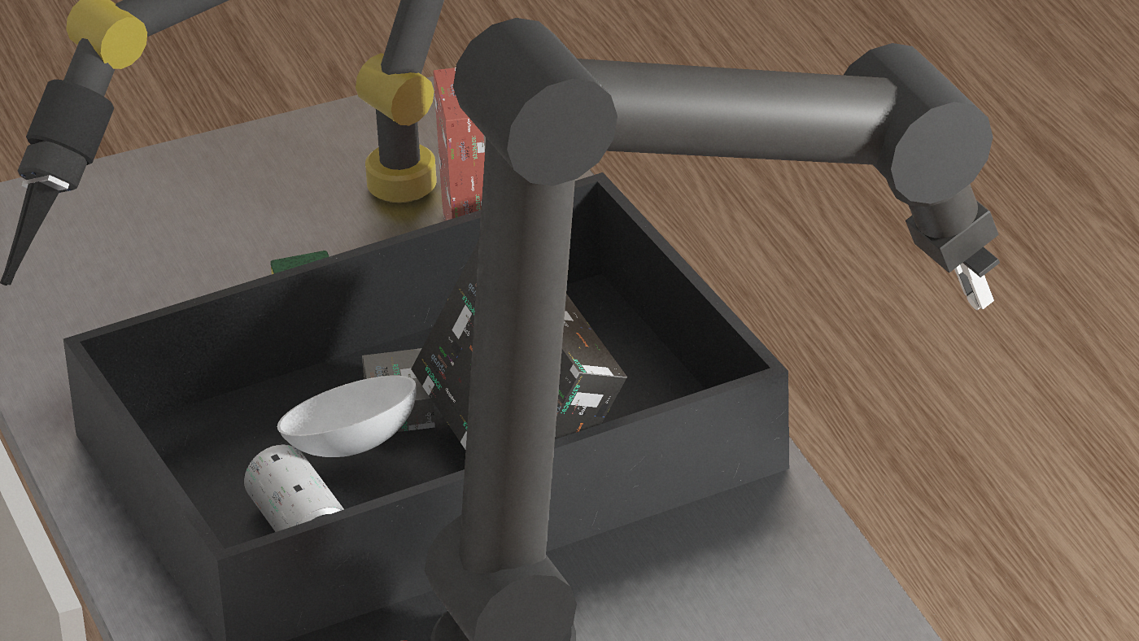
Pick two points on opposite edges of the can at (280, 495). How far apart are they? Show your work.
Real size: about 6.5 cm
Opposite edges: (260, 510), (315, 471)
Size in pixels = sqrt((315 - 260)^2 + (510 - 471)^2) = 67 px
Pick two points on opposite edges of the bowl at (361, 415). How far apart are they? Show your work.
Real size: about 13.0 cm
Opposite edges: (286, 440), (414, 398)
Size in pixels = sqrt((414 - 286)^2 + (440 - 398)^2) = 135 px
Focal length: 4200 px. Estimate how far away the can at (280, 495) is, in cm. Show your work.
Depth = focal length * real size / size in pixels = 4200 * 6.5 / 67 = 407.5 cm
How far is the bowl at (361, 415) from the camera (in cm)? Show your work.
Depth = focal length * real size / size in pixels = 4200 * 13.0 / 135 = 404.4 cm
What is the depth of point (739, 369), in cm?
415.5
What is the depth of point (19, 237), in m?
4.280
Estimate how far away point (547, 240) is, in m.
3.625
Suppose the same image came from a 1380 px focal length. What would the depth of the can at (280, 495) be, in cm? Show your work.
Depth = focal length * real size / size in pixels = 1380 * 6.5 / 67 = 133.9 cm
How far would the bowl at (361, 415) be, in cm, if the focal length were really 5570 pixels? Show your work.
Depth = focal length * real size / size in pixels = 5570 * 13.0 / 135 = 536.4 cm
